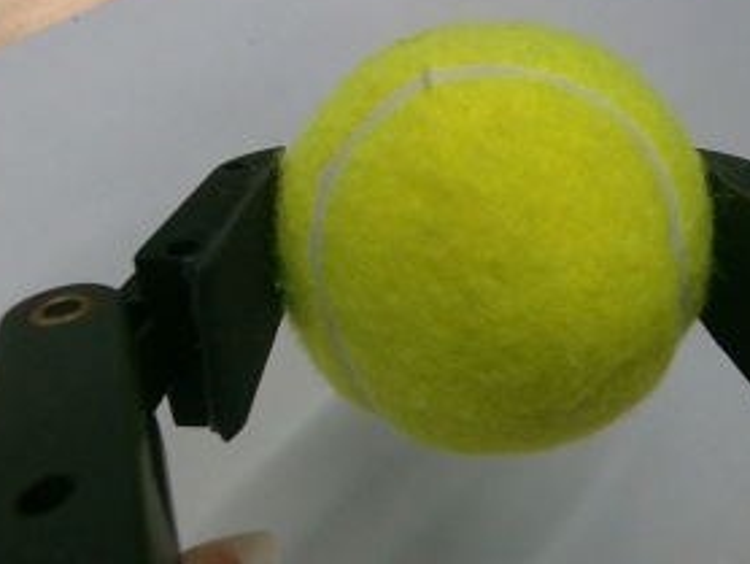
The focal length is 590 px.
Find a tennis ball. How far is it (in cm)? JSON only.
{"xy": [492, 206], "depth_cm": 7.8}
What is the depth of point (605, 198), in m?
0.080
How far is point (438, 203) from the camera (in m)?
0.079
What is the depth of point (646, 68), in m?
0.246
